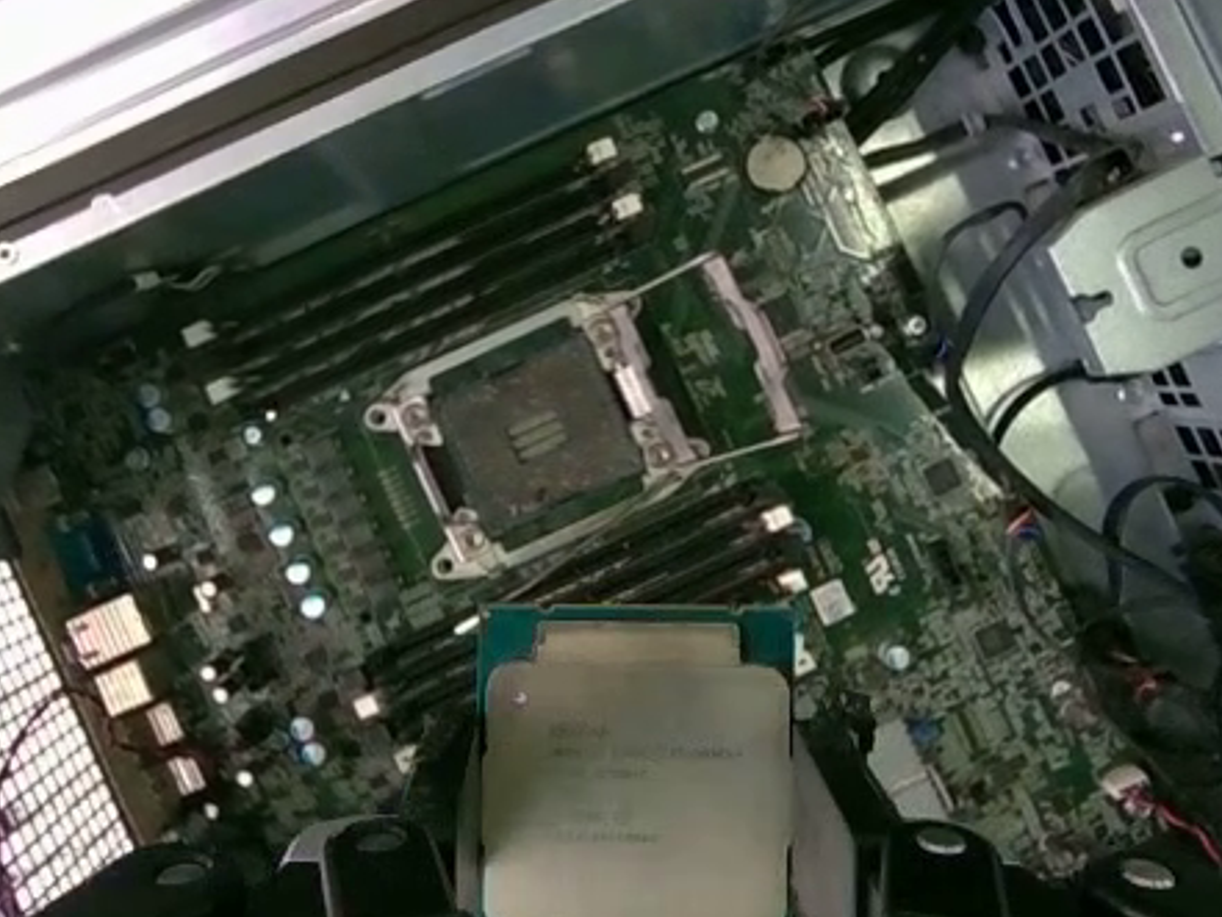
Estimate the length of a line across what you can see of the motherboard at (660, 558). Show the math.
True span ≈ 29.8 cm
Edge pixels: (114, 768), (955, 446)
Span in the image = √((955 - 114)² + (768 - 446)²) = 901 px
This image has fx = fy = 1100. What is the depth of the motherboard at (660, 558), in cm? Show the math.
Depth = focal length × true span / span in the image = 1100 × 29.8 / 901 = 36.4 cm
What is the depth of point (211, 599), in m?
0.368
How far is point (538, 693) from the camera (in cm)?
15.4
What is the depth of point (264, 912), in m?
0.104
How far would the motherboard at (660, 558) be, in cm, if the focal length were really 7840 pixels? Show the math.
Depth = focal length × true span / span in the image = 7840 × 29.8 / 901 = 259.3 cm
